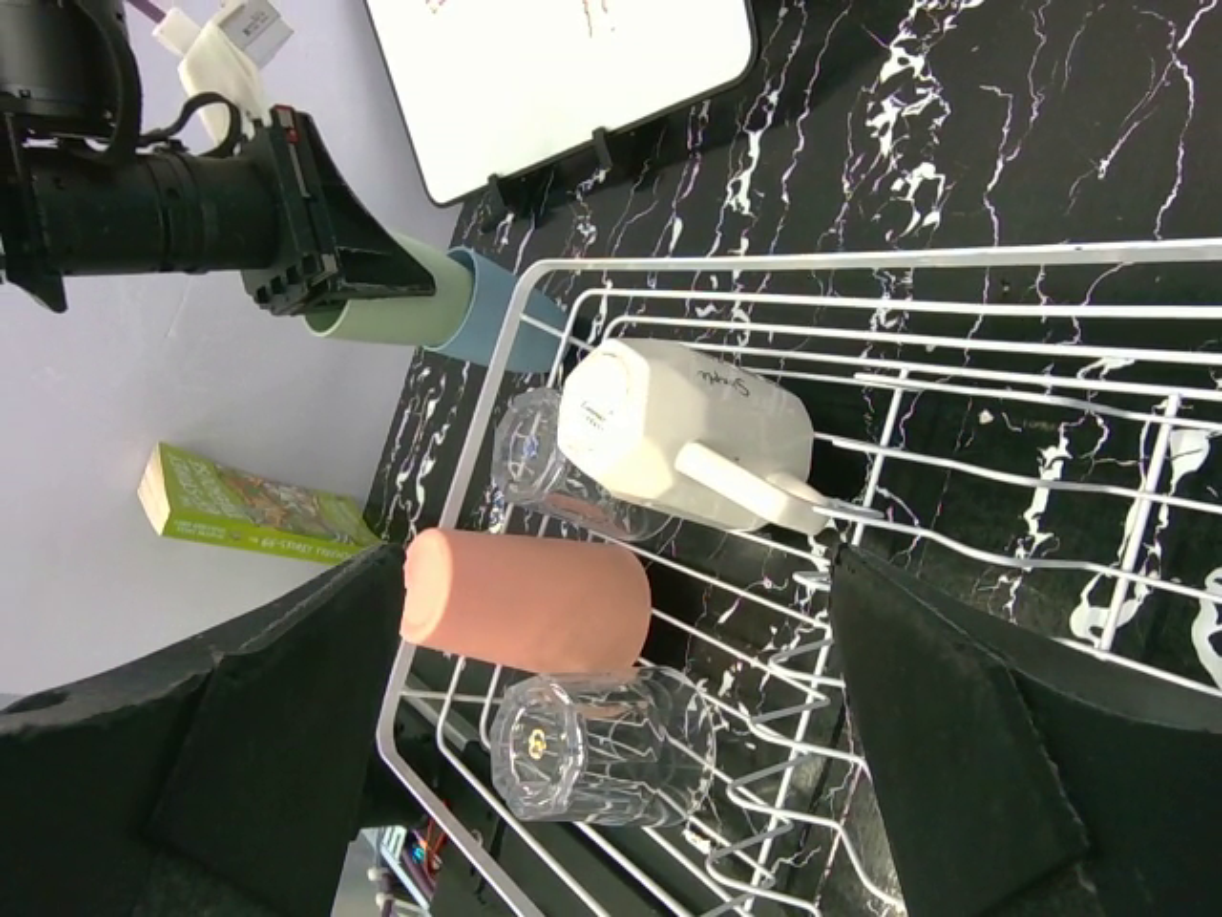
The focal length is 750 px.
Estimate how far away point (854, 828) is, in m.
0.34
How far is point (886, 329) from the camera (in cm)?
39.7
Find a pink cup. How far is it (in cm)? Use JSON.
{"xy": [524, 602], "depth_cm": 38.9}
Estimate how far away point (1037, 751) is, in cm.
7.3
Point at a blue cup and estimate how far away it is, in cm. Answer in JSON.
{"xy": [531, 354], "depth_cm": 57.3}
